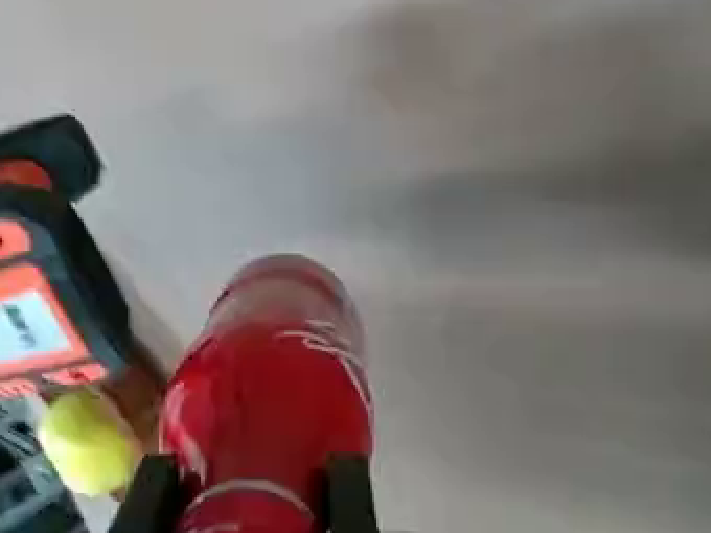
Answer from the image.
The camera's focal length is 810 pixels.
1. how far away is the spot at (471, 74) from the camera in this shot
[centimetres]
36.9cm
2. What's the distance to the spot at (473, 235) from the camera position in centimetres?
41.4cm
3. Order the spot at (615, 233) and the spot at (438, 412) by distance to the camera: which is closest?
The spot at (615, 233)
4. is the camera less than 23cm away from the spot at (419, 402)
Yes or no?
No
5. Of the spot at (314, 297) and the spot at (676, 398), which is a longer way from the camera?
The spot at (676, 398)
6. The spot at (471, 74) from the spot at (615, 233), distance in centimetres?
9.5cm
